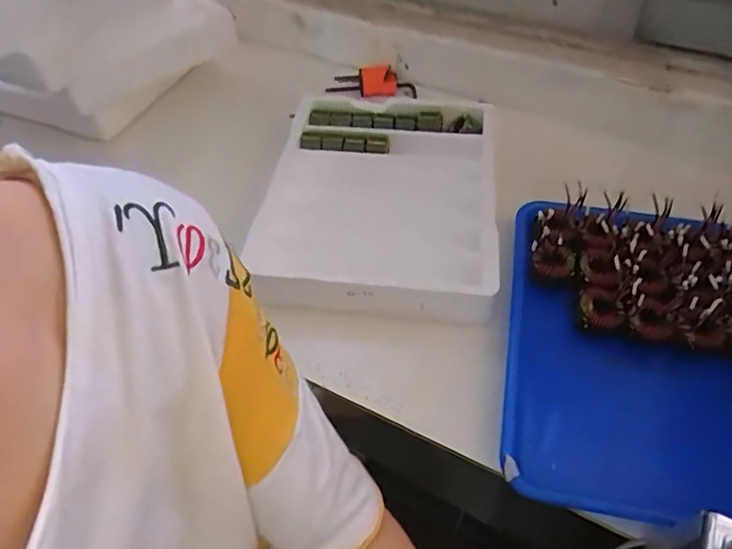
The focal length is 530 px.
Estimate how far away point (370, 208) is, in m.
0.60
